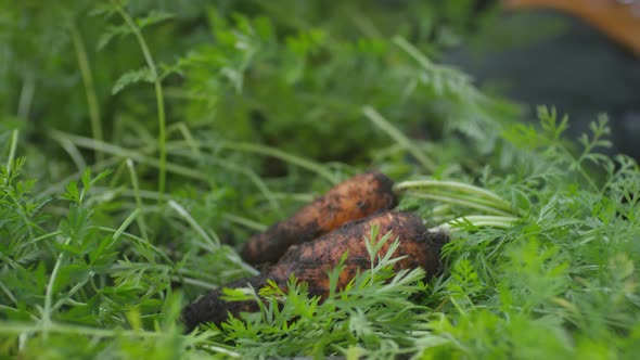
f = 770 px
How far from the spot at (359,25) is the carrot at (328,259) in cm? Leave out the unit. -> 40.6
What is the distance between the camera and the spot at (461,200) in cm? Leave out the unit. -> 49.6
What's the depth to the thin plant stem at (88,87) in cm? Leave out the unit. -> 64.1
Depth to the carrot at (328,259), please. (in cm) Leave out the unit. -> 46.5
What distance is the spot at (359,25) from the camera at in cm? Leave out the unit. -> 81.1
the camera and the spot at (34,97) less than 30cm apart? -> No.
What's the camera depth reading for the spot at (68,41) in cm? Leave out the unit. -> 64.6
How far is it from the thin plant stem at (88,87) over to the spot at (34,97) in cm? Leave out the unit. -> 7.4
